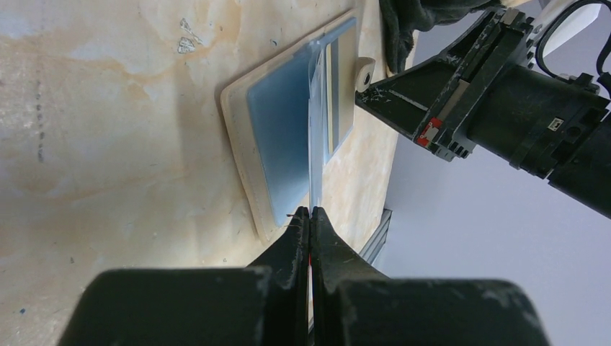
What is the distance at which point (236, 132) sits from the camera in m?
0.146

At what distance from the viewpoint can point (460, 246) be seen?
2.045 ft

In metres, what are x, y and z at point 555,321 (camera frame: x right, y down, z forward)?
(0.460, 0.278, 0.577)

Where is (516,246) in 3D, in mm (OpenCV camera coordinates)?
(384, 137, 573)

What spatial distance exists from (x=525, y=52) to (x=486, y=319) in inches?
9.07

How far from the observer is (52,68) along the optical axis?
8.1cm

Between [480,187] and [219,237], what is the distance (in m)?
0.547

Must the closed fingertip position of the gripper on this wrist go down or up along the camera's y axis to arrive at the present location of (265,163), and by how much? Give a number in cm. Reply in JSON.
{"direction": "up", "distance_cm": 2.5}

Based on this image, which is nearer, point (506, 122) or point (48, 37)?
point (48, 37)

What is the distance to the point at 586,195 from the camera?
174 millimetres

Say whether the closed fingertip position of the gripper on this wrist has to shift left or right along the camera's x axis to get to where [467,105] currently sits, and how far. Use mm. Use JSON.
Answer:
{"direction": "right", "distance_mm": 100}

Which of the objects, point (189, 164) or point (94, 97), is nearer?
point (94, 97)

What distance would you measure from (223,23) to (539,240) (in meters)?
0.642

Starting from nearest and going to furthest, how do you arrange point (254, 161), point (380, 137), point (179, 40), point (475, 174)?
point (179, 40), point (254, 161), point (380, 137), point (475, 174)

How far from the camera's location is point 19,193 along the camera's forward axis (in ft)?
0.266

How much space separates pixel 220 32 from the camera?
0.422 ft

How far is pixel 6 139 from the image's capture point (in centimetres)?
7.6

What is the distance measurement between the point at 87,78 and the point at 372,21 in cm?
25.7

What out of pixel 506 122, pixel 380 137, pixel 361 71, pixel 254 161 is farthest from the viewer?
pixel 380 137

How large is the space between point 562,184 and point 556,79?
2.61 inches

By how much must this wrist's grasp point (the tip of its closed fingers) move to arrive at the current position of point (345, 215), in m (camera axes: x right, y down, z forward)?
(0.040, 0.031, 0.214)

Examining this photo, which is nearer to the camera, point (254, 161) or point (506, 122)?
point (254, 161)

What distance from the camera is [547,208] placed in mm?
532

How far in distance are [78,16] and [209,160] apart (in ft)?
0.232

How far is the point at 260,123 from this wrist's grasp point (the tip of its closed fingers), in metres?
0.054

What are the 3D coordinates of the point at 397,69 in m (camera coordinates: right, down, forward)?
(0.098, -0.116, 0.349)

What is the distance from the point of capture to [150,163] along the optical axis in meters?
0.114
